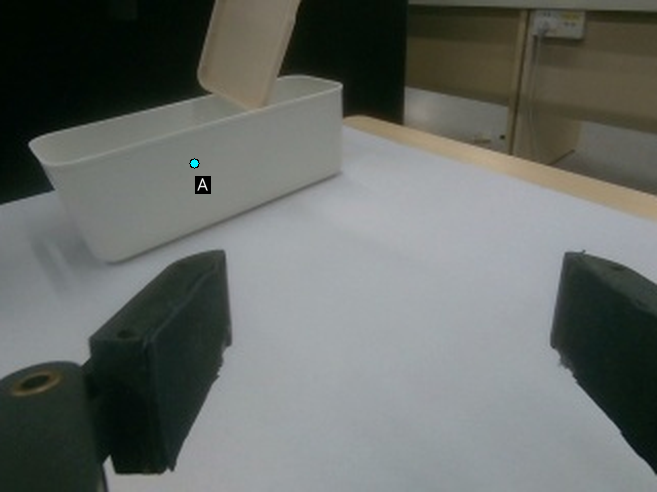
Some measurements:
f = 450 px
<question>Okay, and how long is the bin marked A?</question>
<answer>25.9 centimeters</answer>
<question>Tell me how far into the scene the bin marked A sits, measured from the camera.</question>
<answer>37.8 centimeters</answer>
